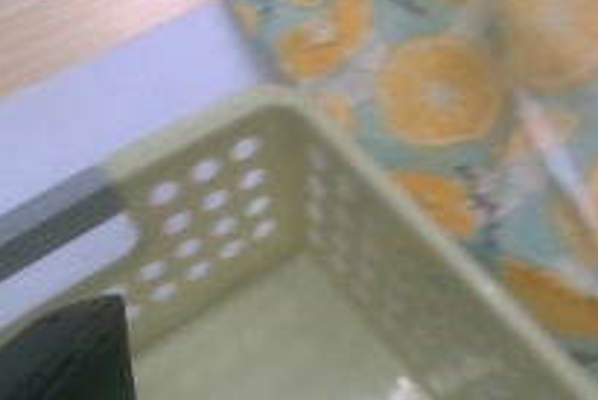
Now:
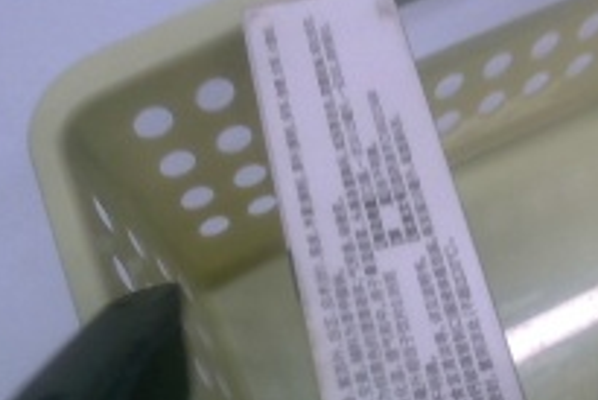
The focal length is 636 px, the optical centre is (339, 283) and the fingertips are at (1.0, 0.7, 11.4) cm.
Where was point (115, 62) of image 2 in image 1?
out of view
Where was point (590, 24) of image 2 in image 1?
[150, 270]
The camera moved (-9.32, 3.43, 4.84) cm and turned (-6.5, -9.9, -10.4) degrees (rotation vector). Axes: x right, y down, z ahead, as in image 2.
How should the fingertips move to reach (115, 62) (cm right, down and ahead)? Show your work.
Same point in image 1: out of view, so can't triangulate
Estimated depth ≈ 13.1 cm
Right of the camera = (x − centre x) × depth / focal length = (115 − 339) × 13.1 / 636 = -4.6 cm
Down from the camera = (y − centre y) × depth / focal length = (62 − 283) × 13.1 / 636 = -4.6 cm
Offset = (right, down, depth) − fingertips = (-4.6, -4.6, 13.1) − (1.0, 0.7, 11.4) = (-5.6, -5.3, 1.7) cm
Would the fingertips close on that exact spot? no
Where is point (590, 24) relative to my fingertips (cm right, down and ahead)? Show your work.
Same point in image 1: (150, 270)
Lens distortion: small
Without the rotation = (150, 270) rotated by (6.5, 9.9, 10.4) degrees = (275, 176)
Disparity in x = 275 − 590 = -315 px
Pixels from centre = 275 − 339 = -64 px
Depth = (focal length × move right − pixels from centre × move ahead) / disparity = (636 × (-9.32) − (-64) × 4.84) / (-315) = (-5927.52 − (-309.76)) / (-315) = -5617.76 / (-315) = 17.8 cm
Right of the camera = (x − centre x) × depth / focal length = (590 − 339) × 17.8 / 636 = 7.0 cm
Down from the camera = (y − centre y) × depth / focal length = (24 − 283) × 17.8 / 636 = -7.2 cm
Offset = (right, down, depth) − fingertips = (7.0, -7.2, 17.8) − (1.0, 0.7, 11.4) = (6.0, -7.9, 6.4) cm
Would the fingertips close on that exact spot? no
